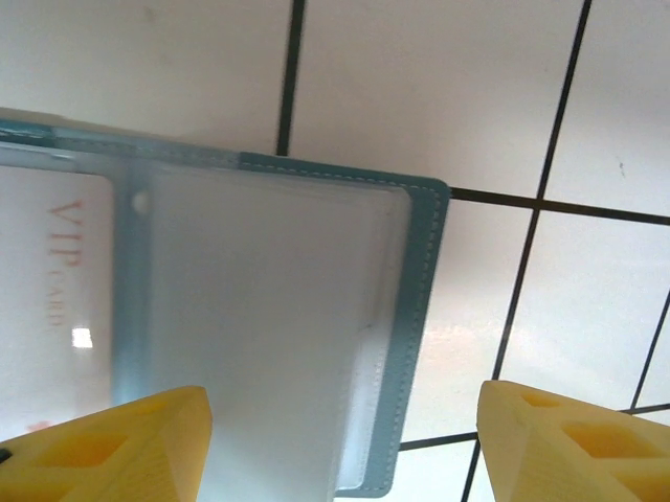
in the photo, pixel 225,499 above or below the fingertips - below
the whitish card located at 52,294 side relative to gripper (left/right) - left
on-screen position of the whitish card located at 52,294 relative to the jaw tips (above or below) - above
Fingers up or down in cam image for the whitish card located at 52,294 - up
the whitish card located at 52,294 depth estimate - 9.6 centimeters
